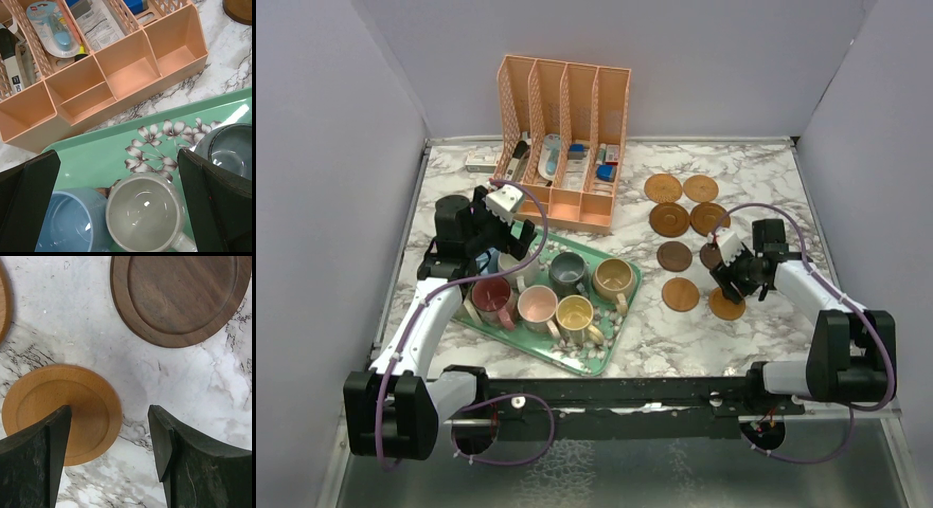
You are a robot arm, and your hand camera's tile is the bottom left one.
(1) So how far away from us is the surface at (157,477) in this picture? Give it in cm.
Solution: approx. 21 centimeters
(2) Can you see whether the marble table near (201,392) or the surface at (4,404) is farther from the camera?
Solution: the marble table near (201,392)
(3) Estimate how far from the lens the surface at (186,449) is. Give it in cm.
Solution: approx. 7 centimeters
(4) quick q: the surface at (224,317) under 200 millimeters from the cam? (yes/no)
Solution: yes
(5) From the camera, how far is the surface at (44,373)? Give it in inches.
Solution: approx. 6 inches
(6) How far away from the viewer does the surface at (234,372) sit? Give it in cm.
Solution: approx. 17 centimeters
